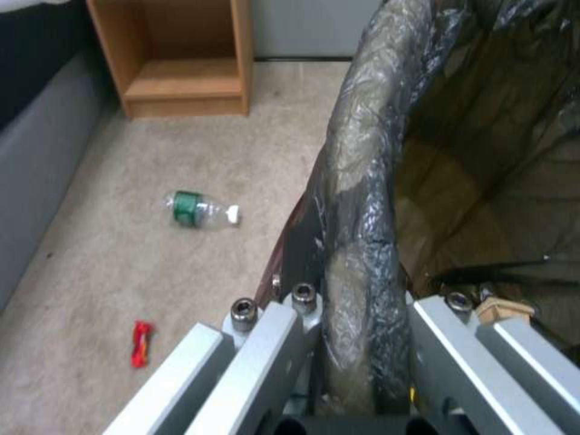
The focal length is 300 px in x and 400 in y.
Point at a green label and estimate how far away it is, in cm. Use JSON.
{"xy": [186, 209], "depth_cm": 66.4}
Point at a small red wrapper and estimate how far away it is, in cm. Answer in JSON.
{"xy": [141, 344], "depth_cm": 53.1}
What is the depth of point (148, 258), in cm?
64.8
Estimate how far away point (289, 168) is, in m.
0.804
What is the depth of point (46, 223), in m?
0.688
